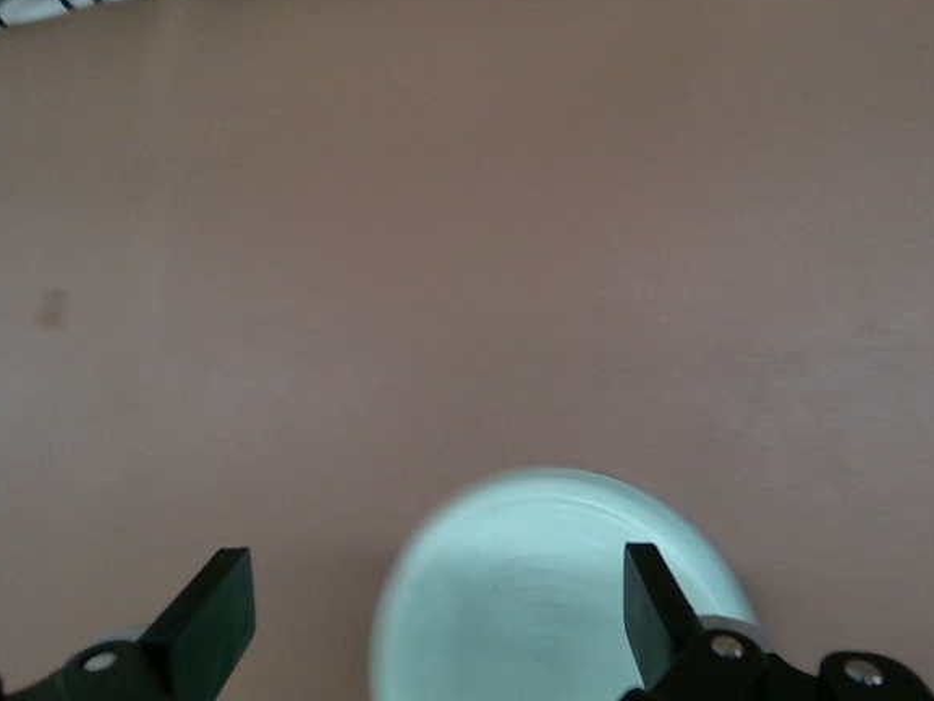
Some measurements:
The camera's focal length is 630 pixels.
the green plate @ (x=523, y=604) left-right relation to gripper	Right.
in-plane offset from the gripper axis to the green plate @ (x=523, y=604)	1.2 in right and 3.5 in down.
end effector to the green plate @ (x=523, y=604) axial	5.3 in.
